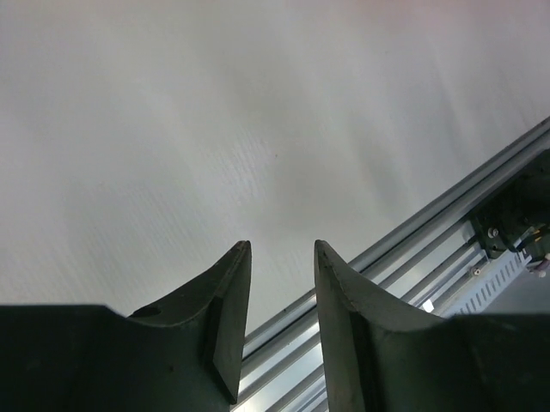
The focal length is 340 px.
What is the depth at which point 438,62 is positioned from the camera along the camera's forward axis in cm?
39.0

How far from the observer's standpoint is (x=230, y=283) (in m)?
0.096

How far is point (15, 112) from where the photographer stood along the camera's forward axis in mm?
225

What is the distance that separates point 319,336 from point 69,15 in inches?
13.11

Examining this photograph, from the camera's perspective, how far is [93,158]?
9.58 inches

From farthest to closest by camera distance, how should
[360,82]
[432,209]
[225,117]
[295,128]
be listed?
[432,209] > [360,82] > [295,128] > [225,117]

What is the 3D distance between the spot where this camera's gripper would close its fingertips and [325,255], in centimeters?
3.0

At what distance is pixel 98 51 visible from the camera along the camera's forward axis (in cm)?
24.5

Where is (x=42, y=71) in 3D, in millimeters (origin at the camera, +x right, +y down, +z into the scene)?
(-165, -94, 231)

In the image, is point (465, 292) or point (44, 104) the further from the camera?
point (465, 292)

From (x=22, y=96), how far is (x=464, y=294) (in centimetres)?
46.9

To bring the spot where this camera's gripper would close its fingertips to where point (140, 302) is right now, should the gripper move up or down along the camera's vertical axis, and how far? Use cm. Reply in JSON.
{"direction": "down", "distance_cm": 5.5}

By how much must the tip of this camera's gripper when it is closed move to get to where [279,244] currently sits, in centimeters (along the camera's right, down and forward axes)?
(-0.1, 1.5, 15.5)

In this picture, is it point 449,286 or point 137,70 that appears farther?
point 449,286

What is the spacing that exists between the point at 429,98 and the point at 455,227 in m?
0.155

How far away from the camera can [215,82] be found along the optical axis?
0.923ft

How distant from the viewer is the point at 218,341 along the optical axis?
0.071 meters

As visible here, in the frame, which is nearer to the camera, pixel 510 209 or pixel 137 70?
pixel 137 70

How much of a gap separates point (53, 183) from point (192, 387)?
22.9cm

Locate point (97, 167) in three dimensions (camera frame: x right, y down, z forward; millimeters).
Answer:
(-134, -28, 245)

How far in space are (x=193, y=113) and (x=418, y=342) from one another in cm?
26.6

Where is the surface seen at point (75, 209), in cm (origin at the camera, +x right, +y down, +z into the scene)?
(-14.6, 0.2, 23.8)

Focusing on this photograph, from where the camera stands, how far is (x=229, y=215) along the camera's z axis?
28.5 centimetres

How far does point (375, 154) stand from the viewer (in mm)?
350

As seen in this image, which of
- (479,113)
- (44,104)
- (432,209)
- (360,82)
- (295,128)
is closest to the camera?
(44,104)

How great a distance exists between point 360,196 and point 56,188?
0.263 metres

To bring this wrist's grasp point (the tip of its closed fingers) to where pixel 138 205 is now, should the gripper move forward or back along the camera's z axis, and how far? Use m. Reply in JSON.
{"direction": "forward", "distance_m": 0.107}
